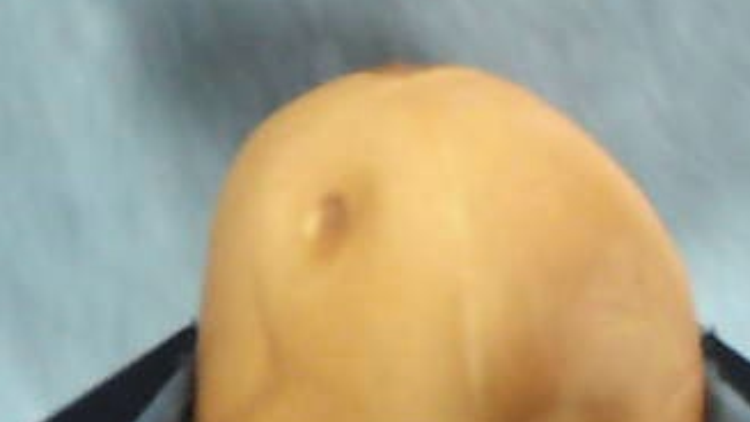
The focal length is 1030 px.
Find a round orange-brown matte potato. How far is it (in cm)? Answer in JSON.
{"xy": [450, 409], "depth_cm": 9.0}
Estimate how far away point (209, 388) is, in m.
0.106
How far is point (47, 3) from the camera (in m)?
0.156
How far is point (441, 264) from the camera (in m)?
0.093
